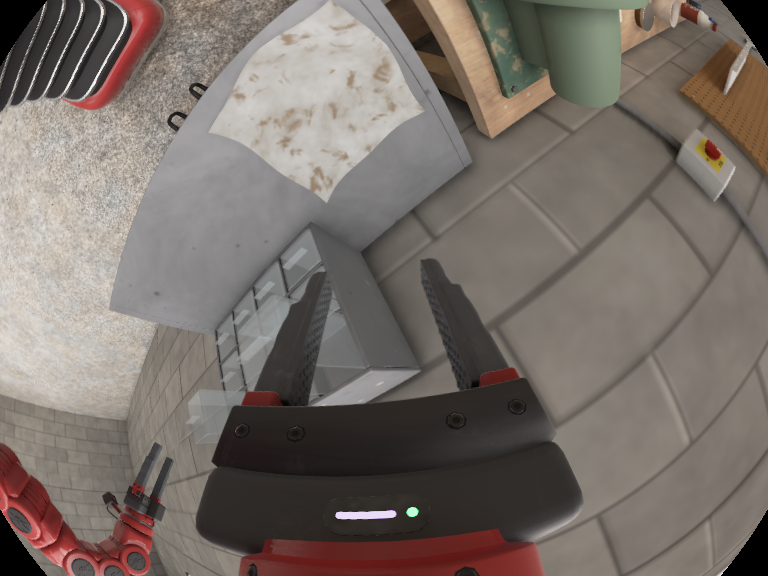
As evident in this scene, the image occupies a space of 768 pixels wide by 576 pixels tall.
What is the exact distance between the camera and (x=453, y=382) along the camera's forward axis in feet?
1.392

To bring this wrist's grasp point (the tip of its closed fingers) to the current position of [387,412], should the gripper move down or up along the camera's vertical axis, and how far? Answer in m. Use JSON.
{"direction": "down", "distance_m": 0.036}

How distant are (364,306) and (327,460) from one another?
386mm

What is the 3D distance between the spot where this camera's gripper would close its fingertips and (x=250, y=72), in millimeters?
313

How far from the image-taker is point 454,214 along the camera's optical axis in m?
0.508

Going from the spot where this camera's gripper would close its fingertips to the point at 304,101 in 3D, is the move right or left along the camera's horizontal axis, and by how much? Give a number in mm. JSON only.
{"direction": "left", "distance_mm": 104}

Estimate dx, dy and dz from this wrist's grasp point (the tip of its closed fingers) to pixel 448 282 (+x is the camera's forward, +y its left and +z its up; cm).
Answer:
(-3.6, -3.8, -0.4)

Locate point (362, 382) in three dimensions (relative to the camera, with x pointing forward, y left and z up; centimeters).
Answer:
(35.0, 2.9, -13.0)

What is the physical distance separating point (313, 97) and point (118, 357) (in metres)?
2.858

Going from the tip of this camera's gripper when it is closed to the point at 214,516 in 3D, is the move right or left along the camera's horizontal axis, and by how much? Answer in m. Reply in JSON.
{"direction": "left", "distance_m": 0.029}

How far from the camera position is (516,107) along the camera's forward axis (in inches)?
17.46

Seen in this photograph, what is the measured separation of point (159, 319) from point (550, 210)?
0.853 meters

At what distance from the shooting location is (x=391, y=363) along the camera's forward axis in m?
0.380

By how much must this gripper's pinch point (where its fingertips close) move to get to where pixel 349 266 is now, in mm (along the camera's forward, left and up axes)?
(322, 58, 33)

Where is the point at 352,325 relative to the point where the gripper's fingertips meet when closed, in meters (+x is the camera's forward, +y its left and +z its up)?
(0.192, 0.037, -0.058)

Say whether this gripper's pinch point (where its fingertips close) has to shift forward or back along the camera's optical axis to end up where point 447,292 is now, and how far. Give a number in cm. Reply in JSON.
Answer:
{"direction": "back", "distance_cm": 4.5}

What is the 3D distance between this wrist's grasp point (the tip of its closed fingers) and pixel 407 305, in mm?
349

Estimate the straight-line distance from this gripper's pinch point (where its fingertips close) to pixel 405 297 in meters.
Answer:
0.354

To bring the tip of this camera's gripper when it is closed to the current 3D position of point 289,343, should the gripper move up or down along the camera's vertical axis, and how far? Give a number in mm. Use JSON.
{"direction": "down", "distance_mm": 29}

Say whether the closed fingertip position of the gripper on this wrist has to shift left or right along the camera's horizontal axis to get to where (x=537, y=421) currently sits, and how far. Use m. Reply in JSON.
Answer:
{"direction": "right", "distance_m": 0.040}
